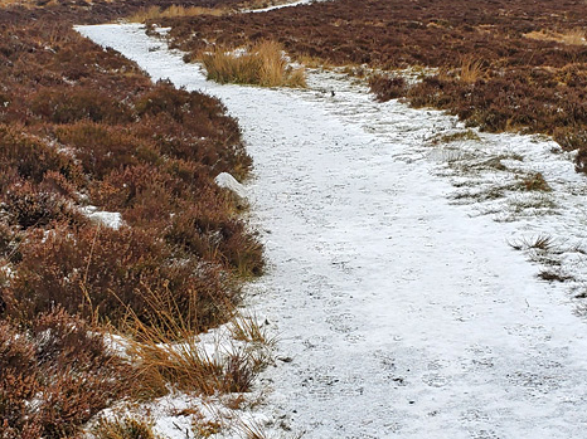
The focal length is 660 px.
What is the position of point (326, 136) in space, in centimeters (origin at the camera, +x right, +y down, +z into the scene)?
(70, -156, 1273)

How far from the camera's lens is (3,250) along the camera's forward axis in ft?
21.8

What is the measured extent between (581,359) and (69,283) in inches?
158

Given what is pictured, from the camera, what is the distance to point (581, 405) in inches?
153

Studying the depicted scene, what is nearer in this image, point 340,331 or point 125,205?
point 340,331

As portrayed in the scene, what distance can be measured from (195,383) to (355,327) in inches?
57.0

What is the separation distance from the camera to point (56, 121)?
11497 millimetres

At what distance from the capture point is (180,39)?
2555 cm

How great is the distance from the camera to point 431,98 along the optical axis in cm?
1466

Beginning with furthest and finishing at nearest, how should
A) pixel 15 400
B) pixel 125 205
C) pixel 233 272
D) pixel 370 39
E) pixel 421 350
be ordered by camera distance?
pixel 370 39 > pixel 125 205 > pixel 233 272 > pixel 421 350 > pixel 15 400

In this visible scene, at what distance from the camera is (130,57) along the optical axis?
2249 cm

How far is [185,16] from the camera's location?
33.2 meters

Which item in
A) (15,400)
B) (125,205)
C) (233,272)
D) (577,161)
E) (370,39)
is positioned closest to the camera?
(15,400)

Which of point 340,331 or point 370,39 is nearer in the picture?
point 340,331

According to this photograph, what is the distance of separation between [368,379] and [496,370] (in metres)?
0.92

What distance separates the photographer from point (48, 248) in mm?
6161

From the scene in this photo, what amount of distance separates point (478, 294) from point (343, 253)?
5.91 feet

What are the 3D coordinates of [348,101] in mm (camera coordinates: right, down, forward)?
(1391, -2795, 15903)

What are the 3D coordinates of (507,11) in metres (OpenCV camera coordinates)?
(10.26, -9.84, 30.88)

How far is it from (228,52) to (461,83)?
26.3 ft

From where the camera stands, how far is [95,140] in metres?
9.85

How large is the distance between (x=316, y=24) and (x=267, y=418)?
25.0 metres
